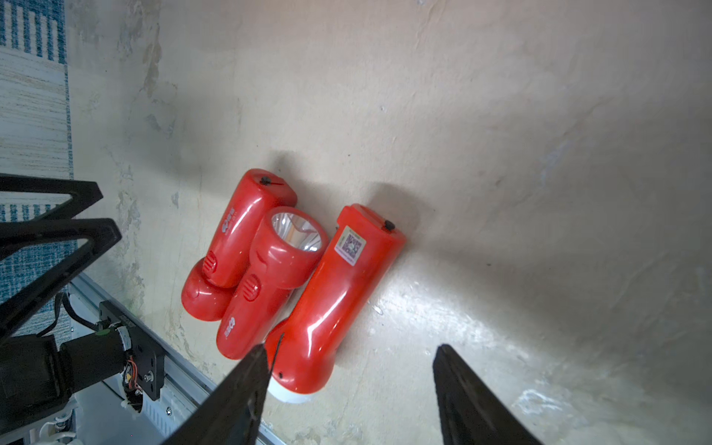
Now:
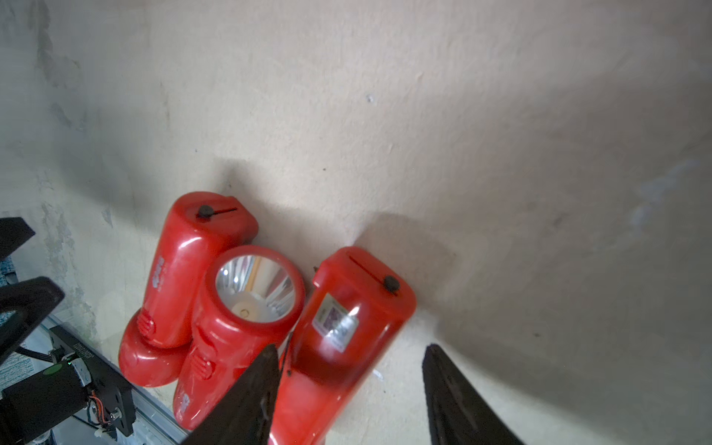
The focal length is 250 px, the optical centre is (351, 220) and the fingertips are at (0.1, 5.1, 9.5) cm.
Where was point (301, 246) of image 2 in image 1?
[327, 211]
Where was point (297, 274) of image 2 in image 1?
[323, 231]
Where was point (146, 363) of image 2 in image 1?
[204, 297]
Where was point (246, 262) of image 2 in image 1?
[290, 215]
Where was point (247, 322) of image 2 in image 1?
[292, 247]
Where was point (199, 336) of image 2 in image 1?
[256, 259]
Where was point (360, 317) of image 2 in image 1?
[368, 242]
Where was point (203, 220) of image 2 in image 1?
[264, 184]
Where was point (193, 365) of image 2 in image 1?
[243, 293]
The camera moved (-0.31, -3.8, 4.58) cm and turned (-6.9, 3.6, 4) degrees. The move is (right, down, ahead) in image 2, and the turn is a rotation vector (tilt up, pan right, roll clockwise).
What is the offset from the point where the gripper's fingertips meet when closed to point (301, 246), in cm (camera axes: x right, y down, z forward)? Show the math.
In image 1: (327, 211)
Lens distortion: small
Corrected for the turn = (327, 211) rotated by (6.9, -3.6, -4) degrees = (309, 183)
Parallax in y = 183 - 246 = -63 px
Pixels from centre = 183 - 220 = -37 px
Depth = (focal length × move down - pixels from centre × move ahead) / parallax = (250 × (-3.8) - (-37) × 4.58) / (-63) = (-950 - (-169.46)) / (-63) = -780.54 / (-63) = 12.4 cm
Right of the camera = (x - centre x) × depth / focal length = (301 - 351) × 12.4 / 250 = -2.5 cm
Down from the camera = (y - centre y) × depth / focal length = (246 - 220) × 12.4 / 250 = 1.3 cm
From the fingertips = (right, down, depth) - fingertips = (-2.5, 1.3, 12.4) - (0.1, 5.1, 9.5) = (-2.6, -3.8, 2.9) cm
Between the fingers? no
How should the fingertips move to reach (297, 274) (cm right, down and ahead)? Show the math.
In image 1: (323, 231)
Lens distortion: small
Corrected for the turn = (323, 231) rotated by (6.9, -3.6, -4) degrees = (307, 203)
Parallax in y = 203 - 274 = -71 px
Pixels from centre = 203 - 220 = -17 px
Depth = (focal length × move down - pixels from centre × move ahead) / parallax = (250 × (-3.8) - (-17) × 4.58) / (-71) = (-950 - (-77.86)) / (-71) = -872.14 / (-71) = 12.3 cm
Right of the camera ≈ -2.6 cm
Down from the camera ≈ 2.5 cm
From the fingertips = (right, down, depth) - fingertips = (-2.6, 2.5, 12.3) - (0.1, 5.1, 9.5) = (-2.7, -2.6, 2.8) cm
Between the fingers? no
